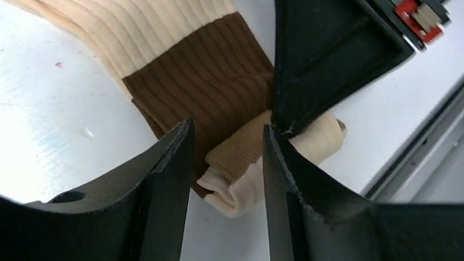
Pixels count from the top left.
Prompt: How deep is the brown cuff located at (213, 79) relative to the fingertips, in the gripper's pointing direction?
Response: Around 2.0 inches to go.

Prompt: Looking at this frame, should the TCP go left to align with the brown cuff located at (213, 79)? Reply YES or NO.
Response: YES

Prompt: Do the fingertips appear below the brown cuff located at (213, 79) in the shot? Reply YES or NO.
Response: YES.

